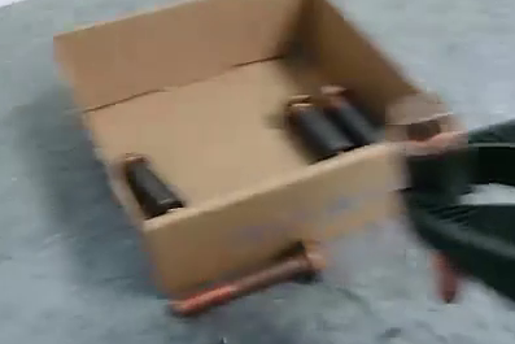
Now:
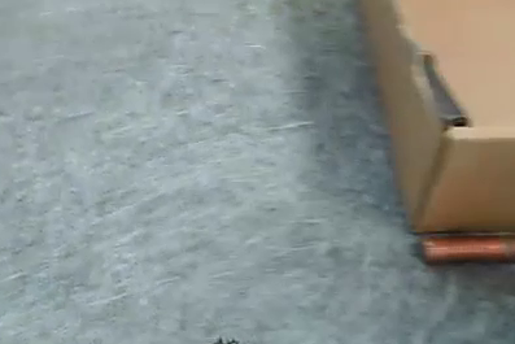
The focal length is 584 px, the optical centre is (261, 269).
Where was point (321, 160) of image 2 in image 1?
[83, 261]
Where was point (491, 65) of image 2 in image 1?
[198, 148]
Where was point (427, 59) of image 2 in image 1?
[137, 163]
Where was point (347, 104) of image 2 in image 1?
[93, 209]
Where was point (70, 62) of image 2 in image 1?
out of view
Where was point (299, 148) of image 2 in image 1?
[61, 257]
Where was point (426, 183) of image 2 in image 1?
[154, 262]
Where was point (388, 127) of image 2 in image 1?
[129, 220]
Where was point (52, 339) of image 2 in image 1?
out of view
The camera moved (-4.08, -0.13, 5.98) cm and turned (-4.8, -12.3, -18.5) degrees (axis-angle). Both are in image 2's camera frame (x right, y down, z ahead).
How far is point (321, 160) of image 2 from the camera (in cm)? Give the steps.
In image 1: (83, 261)
Lens distortion: small
Corrected for the turn = (83, 261) rotated by (4.8, 12.3, 18.5) degrees = (230, 179)
Disparity in x = 230 − 321 = -91 px
Pixels from centre = 230 − 261 = -31 px
Depth = (focal length × move right − pixels from centre × move ahead) / disparity = (584 × (-4.08) − (-31) × 5.98) / (-91) = (-2382.72 − (-185.38)) / (-91) = -2197.34 / (-91) = 24.1 cm
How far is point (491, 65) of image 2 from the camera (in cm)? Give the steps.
In image 1: (198, 148)
Lens distortion: small
Corrected for the turn = (198, 148) rotated by (4.8, 12.3, 18.5) degrees = (373, 102)
Disparity in x = 373 − 491 = -118 px
Pixels from centre = 373 − 261 = 112 px
Depth = (focal length × move right − pixels from centre × move ahead) / disparity = (584 × (-4.08) − 112 × 5.98) / (-118) = (-2382.72 − 669.76) / (-118) = -3052.48 / (-118) = 25.9 cm
